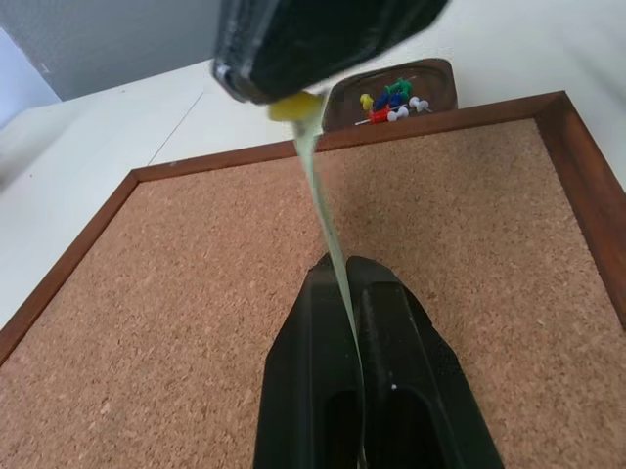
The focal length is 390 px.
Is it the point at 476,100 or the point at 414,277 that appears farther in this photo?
the point at 476,100

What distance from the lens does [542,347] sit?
0.116m

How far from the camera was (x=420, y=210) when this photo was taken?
173 mm

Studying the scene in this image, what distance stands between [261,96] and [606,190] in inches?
5.81

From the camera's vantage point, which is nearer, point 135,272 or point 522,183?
point 522,183

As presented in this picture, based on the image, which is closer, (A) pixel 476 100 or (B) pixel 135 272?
(B) pixel 135 272

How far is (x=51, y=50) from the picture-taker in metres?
0.716

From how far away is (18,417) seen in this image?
15.8 cm

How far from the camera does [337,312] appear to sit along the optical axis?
69 mm

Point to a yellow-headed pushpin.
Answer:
(293, 106)

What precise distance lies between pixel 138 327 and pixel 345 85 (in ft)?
0.732

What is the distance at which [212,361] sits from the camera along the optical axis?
14.9 centimetres

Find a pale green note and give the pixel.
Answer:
(327, 214)

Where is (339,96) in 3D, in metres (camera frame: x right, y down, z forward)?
(0.019, -0.104, 0.284)

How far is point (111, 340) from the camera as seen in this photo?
17.4 centimetres

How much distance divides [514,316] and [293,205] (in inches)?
4.63

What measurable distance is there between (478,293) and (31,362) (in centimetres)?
20.2

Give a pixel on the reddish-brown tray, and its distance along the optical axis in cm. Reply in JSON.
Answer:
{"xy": [337, 98], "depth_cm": 28.3}

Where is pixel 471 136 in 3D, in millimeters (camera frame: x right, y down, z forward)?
(83, -53, 201)

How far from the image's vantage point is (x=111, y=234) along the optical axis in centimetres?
24.2
